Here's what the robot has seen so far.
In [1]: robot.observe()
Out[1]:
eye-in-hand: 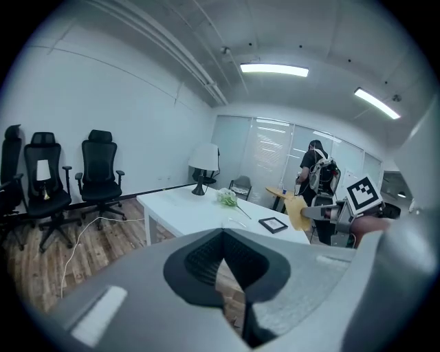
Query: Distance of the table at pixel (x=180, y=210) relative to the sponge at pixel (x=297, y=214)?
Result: 0.46 meters.
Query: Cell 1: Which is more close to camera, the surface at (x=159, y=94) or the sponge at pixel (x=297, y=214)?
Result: The sponge at pixel (x=297, y=214).
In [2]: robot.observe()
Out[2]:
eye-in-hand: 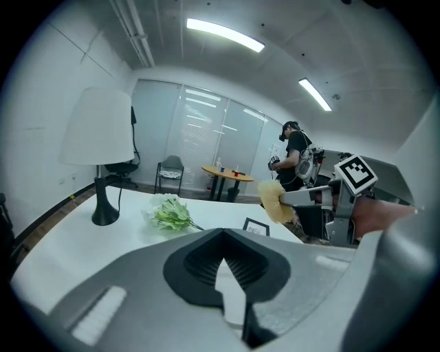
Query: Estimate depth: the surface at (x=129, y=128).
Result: 0.20 meters.
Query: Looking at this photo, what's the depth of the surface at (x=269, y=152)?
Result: 2.67 meters.
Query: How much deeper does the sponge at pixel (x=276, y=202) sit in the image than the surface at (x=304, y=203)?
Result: 0.04 meters.
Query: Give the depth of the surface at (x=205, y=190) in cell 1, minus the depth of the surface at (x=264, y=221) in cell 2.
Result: 0.36 meters.
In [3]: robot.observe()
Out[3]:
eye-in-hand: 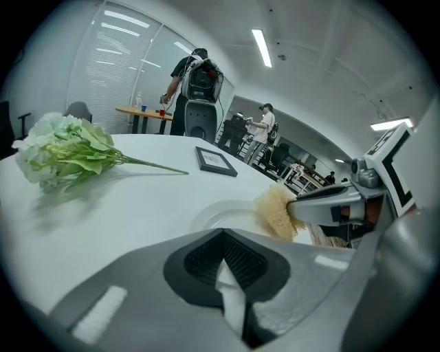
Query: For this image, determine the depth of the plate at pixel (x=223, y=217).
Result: 0.15 meters.
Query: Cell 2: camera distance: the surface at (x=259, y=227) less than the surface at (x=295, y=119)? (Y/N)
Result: Y.
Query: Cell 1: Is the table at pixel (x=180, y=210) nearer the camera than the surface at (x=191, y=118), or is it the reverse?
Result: The table at pixel (x=180, y=210).
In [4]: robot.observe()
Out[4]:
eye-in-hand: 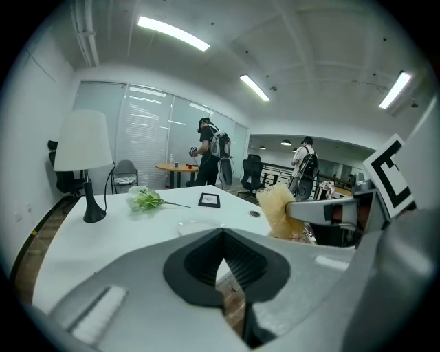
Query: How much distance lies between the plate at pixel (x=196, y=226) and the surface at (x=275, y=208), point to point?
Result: 0.28 meters.
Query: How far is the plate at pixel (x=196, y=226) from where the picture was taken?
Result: 0.33 meters.
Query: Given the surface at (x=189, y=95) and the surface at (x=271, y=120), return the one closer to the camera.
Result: The surface at (x=189, y=95).
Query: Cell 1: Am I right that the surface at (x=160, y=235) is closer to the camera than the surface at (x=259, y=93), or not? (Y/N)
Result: Y.
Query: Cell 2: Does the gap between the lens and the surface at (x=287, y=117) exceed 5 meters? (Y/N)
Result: N.
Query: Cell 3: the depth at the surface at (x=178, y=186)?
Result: 0.17 meters.
